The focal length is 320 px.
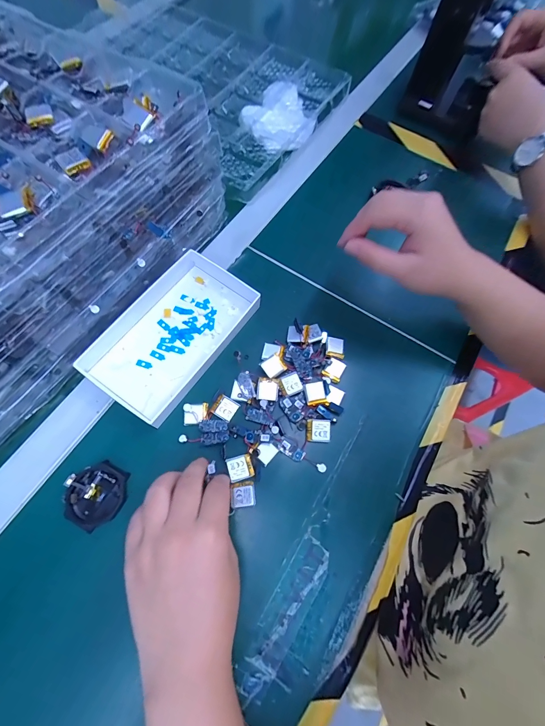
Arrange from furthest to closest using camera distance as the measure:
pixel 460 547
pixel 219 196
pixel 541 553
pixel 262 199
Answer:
pixel 262 199
pixel 219 196
pixel 460 547
pixel 541 553

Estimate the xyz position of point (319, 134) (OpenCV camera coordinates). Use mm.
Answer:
(71, -343, 476)

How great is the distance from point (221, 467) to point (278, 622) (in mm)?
132

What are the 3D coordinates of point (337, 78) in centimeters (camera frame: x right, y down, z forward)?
(10.5, -45.7, 51.1)

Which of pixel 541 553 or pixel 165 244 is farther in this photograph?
pixel 165 244

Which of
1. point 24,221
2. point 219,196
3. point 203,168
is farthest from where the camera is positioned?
point 219,196

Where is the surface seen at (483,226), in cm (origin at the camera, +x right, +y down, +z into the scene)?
(30.7, -19.9, 46.3)

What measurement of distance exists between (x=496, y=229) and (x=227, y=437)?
0.481 m

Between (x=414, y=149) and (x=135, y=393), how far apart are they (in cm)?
53.9

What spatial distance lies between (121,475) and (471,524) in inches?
12.43

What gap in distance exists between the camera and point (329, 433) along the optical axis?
1.036 feet

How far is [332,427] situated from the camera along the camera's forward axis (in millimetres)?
319

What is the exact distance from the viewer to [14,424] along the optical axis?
0.989 ft

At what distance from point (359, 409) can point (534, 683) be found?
20.8 centimetres

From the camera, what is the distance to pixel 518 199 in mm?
460

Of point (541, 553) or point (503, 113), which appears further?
point (503, 113)

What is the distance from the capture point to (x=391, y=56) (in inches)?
21.89

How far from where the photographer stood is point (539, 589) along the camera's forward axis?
20.0 centimetres

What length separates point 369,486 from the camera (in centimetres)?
30.5

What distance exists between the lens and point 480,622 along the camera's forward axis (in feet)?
0.691

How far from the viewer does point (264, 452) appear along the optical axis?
1.014ft

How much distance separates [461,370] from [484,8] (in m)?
0.559

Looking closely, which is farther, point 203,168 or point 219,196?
point 219,196
